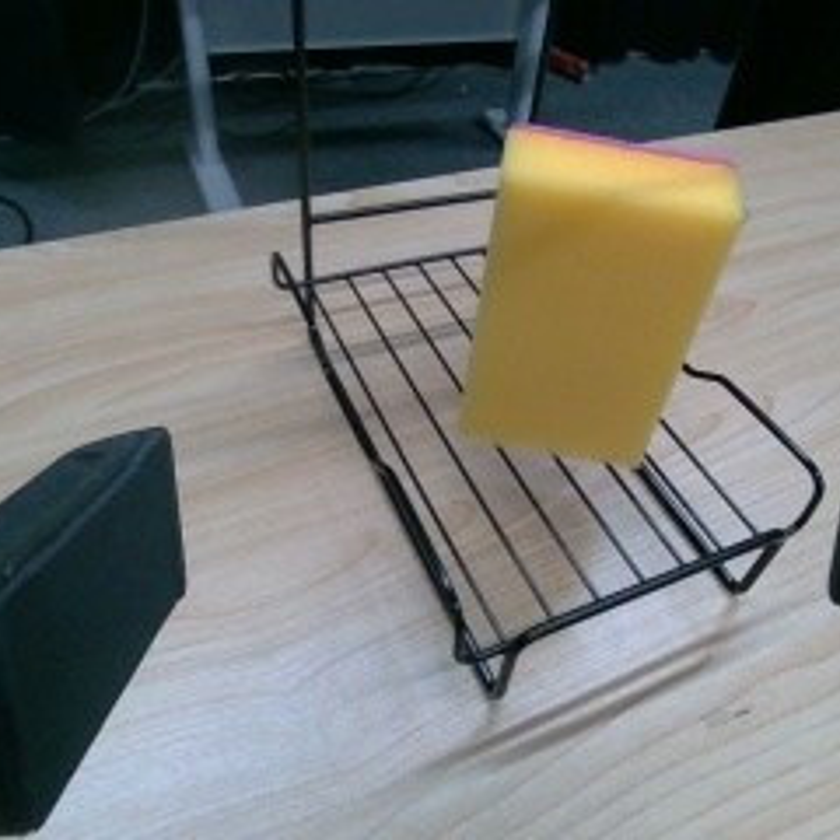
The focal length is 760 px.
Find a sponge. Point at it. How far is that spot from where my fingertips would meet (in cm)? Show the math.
Where the fingertips would meet: pixel (503, 464), depth ≈ 11.2 cm
Sponge: pixel (600, 292), depth ≈ 22.9 cm
Forward = object depth - fingertip depth = 22.9 - 11.2 = 11.7 cm
Right of the fingertips ≈ 4.1 cm
Down from the fingertips ≈ -4.5 cm
Distance = √(forward² + right² + down²) = √(11.7² + 4.1² + (-4.5)²) = 13.2 cm
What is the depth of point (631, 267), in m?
0.223
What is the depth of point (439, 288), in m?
0.399
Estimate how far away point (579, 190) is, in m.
0.210
